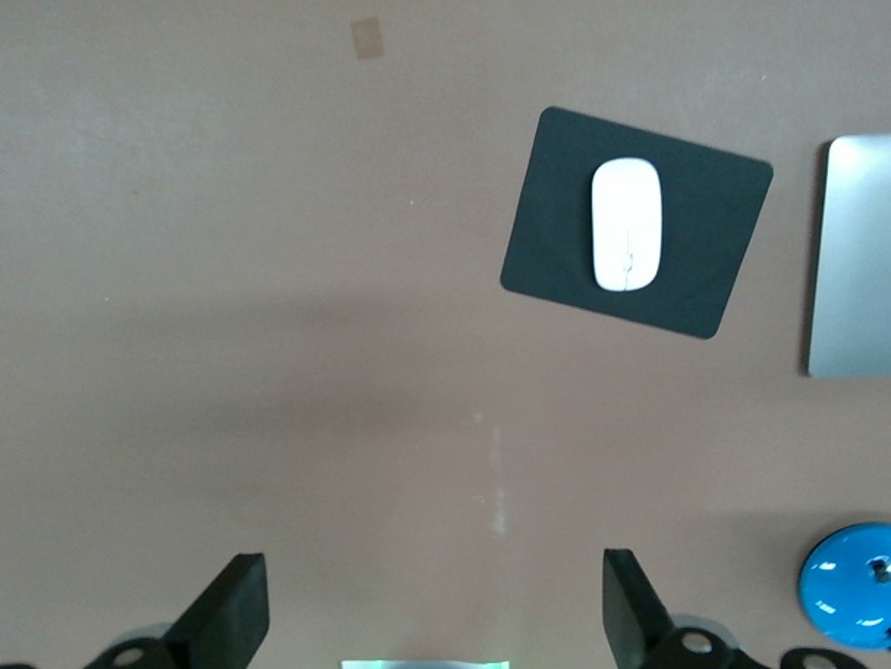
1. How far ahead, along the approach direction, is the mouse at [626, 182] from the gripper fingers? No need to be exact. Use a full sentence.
Along the gripper's pointing direction, the mouse at [626, 182] lies ahead of the fingertips by 13 inches.
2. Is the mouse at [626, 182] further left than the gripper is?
no
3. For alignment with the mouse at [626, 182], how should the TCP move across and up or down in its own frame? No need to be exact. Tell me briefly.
It's 5 inches right and 7 inches up.
